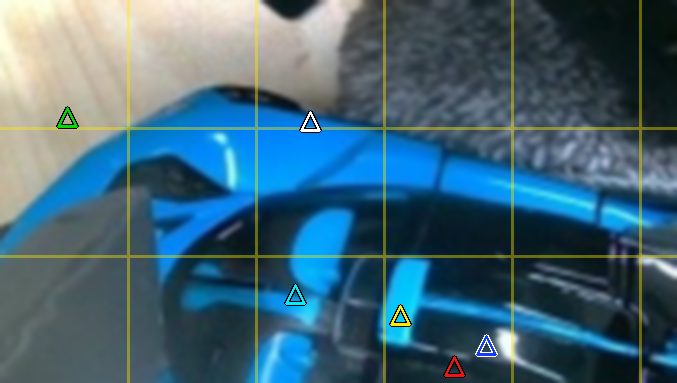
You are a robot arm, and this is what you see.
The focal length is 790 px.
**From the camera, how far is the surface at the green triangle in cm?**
15.2

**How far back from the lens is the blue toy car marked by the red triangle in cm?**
9.0

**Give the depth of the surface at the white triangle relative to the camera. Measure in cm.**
12.0

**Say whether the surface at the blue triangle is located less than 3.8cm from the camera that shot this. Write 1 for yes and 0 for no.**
0

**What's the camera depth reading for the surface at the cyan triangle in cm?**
10.6

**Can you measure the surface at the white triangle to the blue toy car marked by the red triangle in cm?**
4.7

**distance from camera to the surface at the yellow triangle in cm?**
9.3

